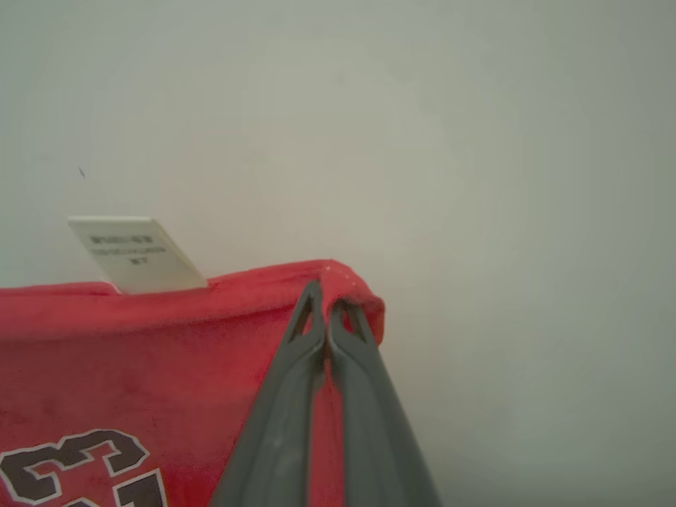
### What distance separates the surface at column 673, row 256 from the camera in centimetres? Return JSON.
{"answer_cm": 24.1}

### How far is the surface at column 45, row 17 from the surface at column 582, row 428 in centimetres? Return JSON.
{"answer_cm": 58.3}

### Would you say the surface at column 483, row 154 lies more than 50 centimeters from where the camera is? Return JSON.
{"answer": false}

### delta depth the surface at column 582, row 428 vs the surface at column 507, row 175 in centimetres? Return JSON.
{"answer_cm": 4.4}

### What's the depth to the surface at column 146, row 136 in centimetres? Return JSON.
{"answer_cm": 29.7}

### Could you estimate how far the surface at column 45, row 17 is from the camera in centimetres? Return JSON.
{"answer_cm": 28.3}

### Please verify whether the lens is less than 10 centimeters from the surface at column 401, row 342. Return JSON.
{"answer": false}

